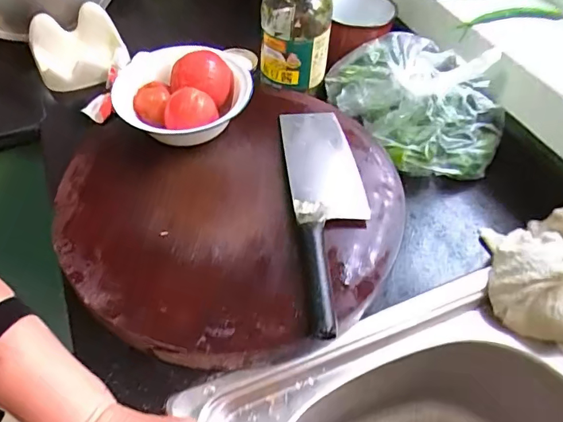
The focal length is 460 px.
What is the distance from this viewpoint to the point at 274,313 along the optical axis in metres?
0.40

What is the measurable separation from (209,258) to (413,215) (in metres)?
0.24

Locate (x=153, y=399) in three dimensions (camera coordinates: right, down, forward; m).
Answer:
(-0.112, 0.165, 0.392)

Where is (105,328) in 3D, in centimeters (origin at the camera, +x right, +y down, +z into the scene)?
(-16.3, 10.9, 41.1)

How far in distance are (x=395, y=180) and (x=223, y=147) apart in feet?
0.63

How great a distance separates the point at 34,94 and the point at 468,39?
26.81 inches

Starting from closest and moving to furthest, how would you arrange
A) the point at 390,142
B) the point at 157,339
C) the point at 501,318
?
1. the point at 157,339
2. the point at 501,318
3. the point at 390,142

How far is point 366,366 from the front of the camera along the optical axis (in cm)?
43.5

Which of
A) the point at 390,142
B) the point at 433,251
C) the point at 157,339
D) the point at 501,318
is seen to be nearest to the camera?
the point at 157,339

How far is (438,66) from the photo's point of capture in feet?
1.79

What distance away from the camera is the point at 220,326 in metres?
0.39

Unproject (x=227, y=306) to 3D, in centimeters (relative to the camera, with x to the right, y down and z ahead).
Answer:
(-4.8, 8.5, 40.4)

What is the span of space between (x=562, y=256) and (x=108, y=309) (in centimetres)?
41.9

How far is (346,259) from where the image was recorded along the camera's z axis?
442 mm

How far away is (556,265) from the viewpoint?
44.6 cm

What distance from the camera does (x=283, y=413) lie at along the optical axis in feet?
1.33

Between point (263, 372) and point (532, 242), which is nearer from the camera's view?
point (263, 372)

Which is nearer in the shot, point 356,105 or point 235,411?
point 235,411

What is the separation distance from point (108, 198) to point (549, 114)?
19.10 inches

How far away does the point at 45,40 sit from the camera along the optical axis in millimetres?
650

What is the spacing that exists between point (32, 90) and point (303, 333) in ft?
2.17

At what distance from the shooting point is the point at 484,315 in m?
0.47

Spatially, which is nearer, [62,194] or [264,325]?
[264,325]
